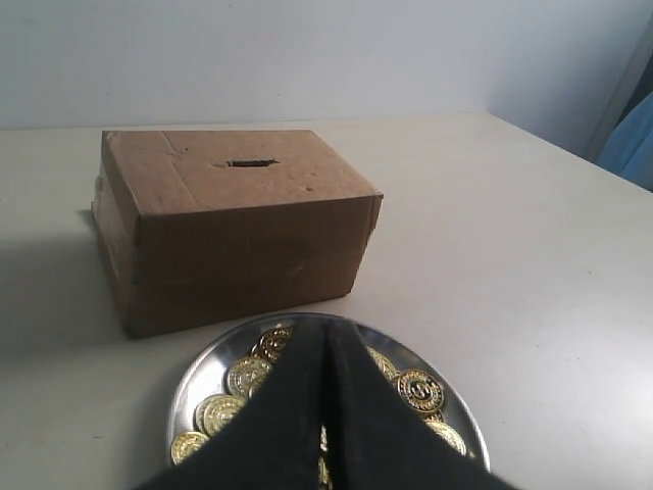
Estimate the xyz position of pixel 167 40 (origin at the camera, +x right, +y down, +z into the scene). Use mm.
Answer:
(-201, -234, 651)

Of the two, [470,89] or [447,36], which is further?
[470,89]

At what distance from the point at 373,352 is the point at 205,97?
0.488m

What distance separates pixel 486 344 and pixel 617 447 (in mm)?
117

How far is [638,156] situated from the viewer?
1669mm

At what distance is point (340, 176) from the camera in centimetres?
42.0

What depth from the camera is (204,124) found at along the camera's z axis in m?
0.745

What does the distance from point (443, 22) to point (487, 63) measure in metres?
0.187

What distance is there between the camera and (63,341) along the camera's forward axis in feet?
1.144

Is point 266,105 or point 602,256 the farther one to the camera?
point 266,105

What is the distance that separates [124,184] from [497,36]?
2.946 feet

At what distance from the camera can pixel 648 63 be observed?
1462 millimetres

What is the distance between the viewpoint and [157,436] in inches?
11.94

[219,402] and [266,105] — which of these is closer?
[219,402]

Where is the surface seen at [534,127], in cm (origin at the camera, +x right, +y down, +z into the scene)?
(53.9, -24.5, 130.2)

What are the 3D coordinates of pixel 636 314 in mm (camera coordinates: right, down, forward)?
(328, 97, 534)

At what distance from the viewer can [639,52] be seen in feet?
4.563

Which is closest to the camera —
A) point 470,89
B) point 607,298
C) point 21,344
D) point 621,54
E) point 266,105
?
point 21,344

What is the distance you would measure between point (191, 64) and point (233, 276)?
16.48 inches

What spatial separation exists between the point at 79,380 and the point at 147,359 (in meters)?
0.043

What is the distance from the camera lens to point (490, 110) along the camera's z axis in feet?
3.772

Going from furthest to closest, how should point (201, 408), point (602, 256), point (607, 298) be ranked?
point (602, 256) > point (607, 298) > point (201, 408)

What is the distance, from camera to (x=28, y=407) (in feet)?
0.988
